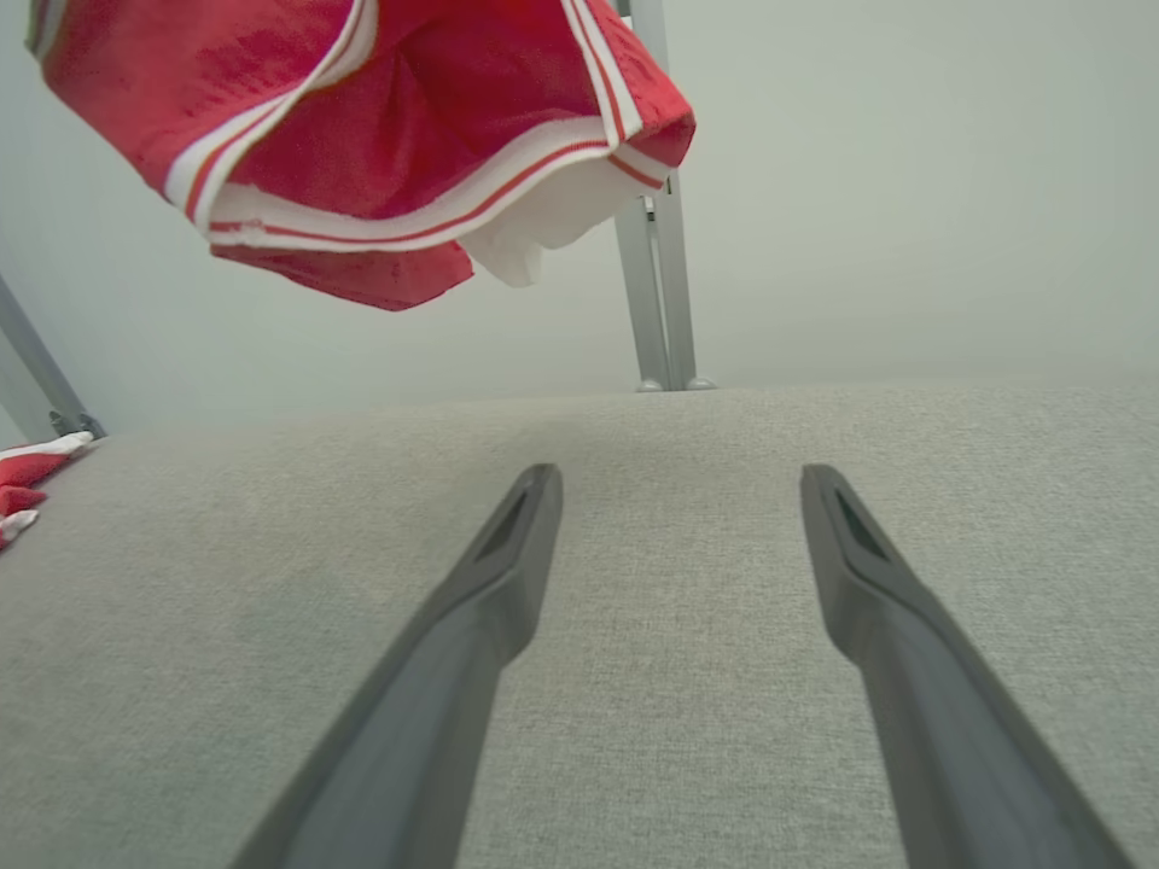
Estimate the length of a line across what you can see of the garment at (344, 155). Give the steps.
True size ~ 17.3 cm
Opposite edges: (124, 155), (683, 155)
Size in the image = 683 - 124 = 559 px
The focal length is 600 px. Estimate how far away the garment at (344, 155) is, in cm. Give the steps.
Depth = focal length * true size / size in the image = 600 * 17.3 / 559 = 18.6 cm
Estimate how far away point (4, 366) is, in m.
0.839
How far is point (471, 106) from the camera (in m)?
0.208
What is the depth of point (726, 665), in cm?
23.7
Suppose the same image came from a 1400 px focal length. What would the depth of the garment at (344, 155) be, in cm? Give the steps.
Depth = focal length * true size / size in the image = 1400 * 17.3 / 559 = 43.3 cm
